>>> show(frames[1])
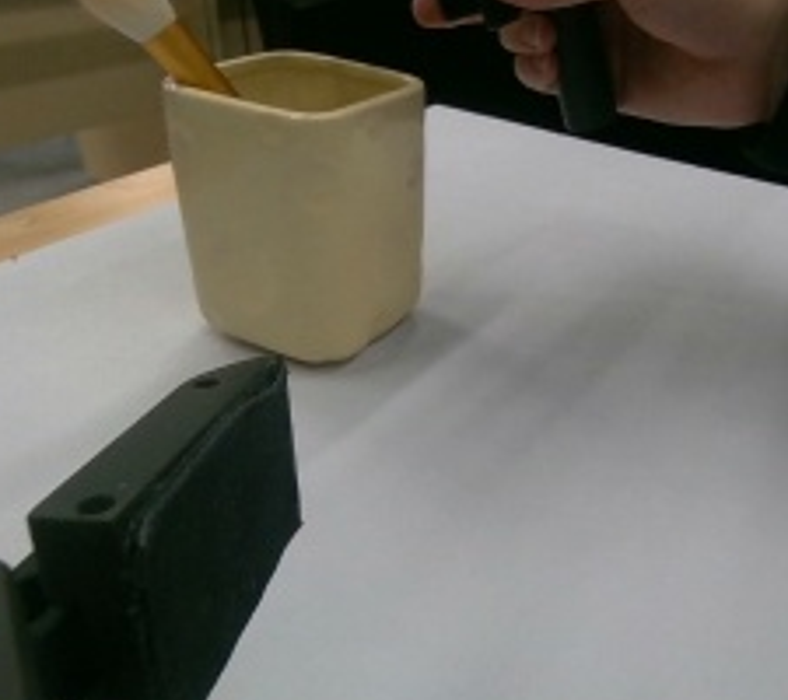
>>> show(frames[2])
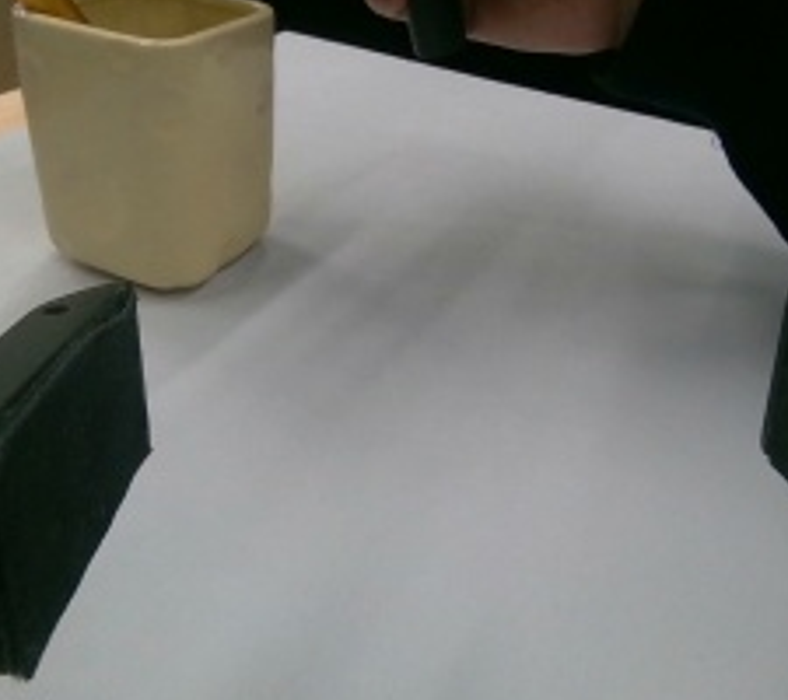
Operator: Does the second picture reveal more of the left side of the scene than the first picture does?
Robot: no
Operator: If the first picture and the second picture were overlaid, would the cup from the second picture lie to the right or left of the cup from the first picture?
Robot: left
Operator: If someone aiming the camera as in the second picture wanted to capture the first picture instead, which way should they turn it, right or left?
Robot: left
